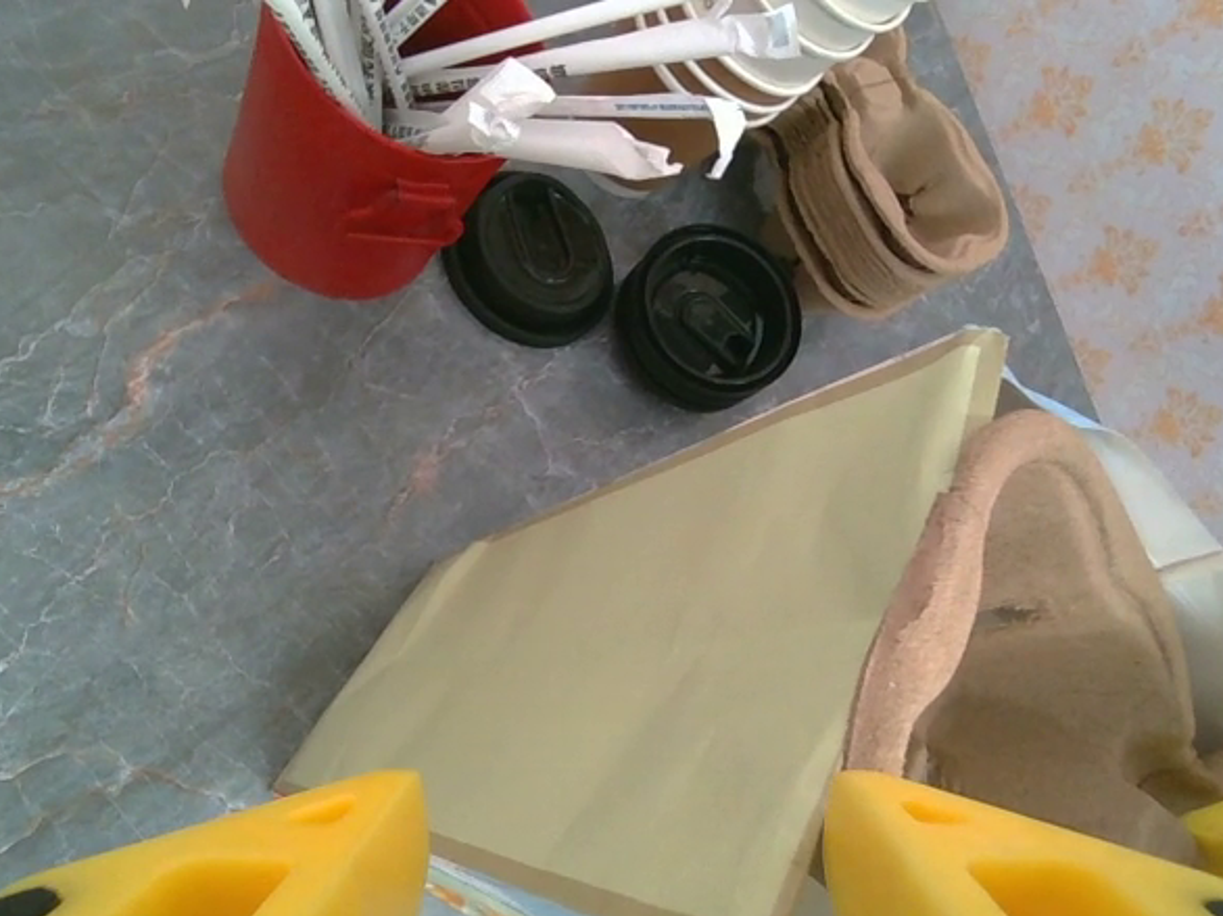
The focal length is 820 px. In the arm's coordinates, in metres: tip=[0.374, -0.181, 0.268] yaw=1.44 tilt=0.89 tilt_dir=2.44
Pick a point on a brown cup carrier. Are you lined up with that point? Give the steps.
Brown cup carrier: at (1025, 683)
Going straight down, the gripper lands at: (248, 748)
Error right in the image ~ 0.115 m
Error up in the image ~ 0.017 m
Image right, in the arm's axes = (cos(yaw), sin(yaw)) = (cos(1.44), sin(1.44)) = (0.130, 0.991)
Image up, in the arm's axes = (-sin(yaw), cos(yaw)) = (-0.991, 0.130)
Move = error right * image right + error up * image up = 0.115 * (0.130, 0.991) + 0.017 * (-0.991, 0.130) = (-0.002, 0.116) m
New position = tip + move = (0.374, -0.181) + (-0.002, 0.116) = (0.372, -0.065) m
Distance to move = sqrt((-0.002)**2 + 0.116**2) = 0.116 m
Lined up (within 0.02 m)? 0.116 >= 0.02, so no
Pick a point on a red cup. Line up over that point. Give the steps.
Red cup: at (343, 209)
Going straight down, the gripper lands at: (248, 748)
Error right in the image ~ 0.000 m
Error up in the image ~ 0.183 m
Image right, in the arm's axes = (cos(yaw), sin(yaw)) = (cos(1.44), sin(1.44)) = (0.130, 0.991)
Image up, in the arm's axes = (-sin(yaw), cos(yaw)) = (-0.991, 0.130)
Move = error right * image right + error up * image up = 0.000 * (0.130, 0.991) + 0.183 * (-0.991, 0.130) = (-0.181, 0.024) m
New position = tip + move = (0.374, -0.181) + (-0.181, 0.024) = (0.193, -0.157) m
Distance to move = sqrt((-0.181)**2 + 0.024**2) = 0.183 m
Lined up to begin with (within 0.02 m)? 0.183 >= 0.02, so no
